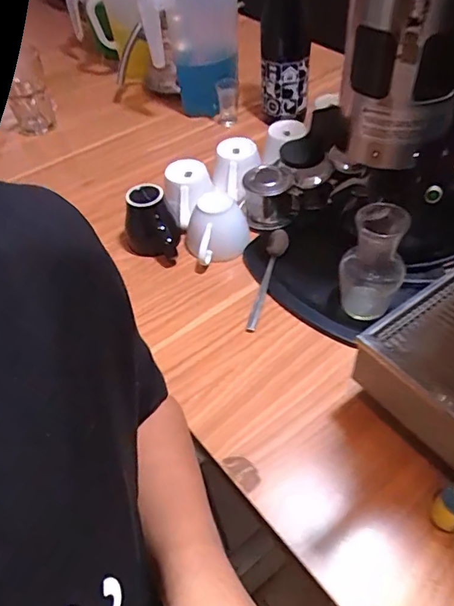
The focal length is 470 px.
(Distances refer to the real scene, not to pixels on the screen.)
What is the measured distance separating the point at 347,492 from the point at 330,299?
257 millimetres

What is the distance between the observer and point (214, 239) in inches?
26.04

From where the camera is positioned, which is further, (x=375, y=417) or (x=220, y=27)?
(x=220, y=27)

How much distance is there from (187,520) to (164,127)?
87.6cm

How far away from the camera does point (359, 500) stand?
0.43 m

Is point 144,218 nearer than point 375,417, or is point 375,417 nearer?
point 375,417

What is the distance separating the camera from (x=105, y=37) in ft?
3.59

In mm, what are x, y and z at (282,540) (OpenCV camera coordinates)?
(51, 217, 412)

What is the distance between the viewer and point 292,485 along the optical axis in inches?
17.45

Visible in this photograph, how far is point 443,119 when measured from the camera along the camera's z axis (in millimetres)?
482

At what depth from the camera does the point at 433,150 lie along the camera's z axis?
20.36 inches

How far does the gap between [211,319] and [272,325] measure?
0.08 meters

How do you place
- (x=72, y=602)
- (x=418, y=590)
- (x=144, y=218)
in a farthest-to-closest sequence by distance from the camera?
(x=144, y=218)
(x=418, y=590)
(x=72, y=602)

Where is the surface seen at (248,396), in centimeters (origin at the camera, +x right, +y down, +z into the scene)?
(2.4, 10.5, 51.9)

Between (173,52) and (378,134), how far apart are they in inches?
24.64

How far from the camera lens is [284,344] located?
1.838 ft

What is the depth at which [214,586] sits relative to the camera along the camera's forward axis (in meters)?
0.24

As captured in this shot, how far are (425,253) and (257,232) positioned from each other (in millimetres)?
242

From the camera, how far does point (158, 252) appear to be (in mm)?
686

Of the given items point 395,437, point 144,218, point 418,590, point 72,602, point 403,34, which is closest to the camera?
point 72,602

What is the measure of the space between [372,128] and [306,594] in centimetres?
44.4

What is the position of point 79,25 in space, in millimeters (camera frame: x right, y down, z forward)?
(-345, -650, 1178)

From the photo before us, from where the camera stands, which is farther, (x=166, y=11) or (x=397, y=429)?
(x=166, y=11)
